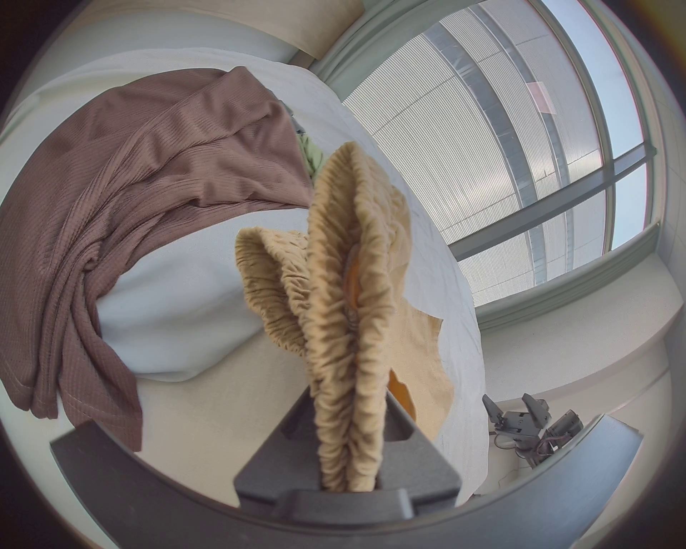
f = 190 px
Query: The surface at (495,259) and the surface at (182,180): which of them is farther from the lens?
a. the surface at (495,259)
b. the surface at (182,180)
Result: a
Query: Where along the depth axis is the surface at (401,146), counting from the camera?
a. 0.972 m
b. 0.520 m
Result: a
Query: I want to know how far the surface at (263,431) is from the camera.
a. 0.080 m
b. 0.121 m
c. 0.054 m
Result: b
Query: Range to the surface at (430,264)?
a. 0.629 m
b. 0.346 m
Result: a
Query: What is the distance between the camera and the surface at (497,165)?
a. 0.213 m
b. 0.423 m
c. 0.841 m
Result: c
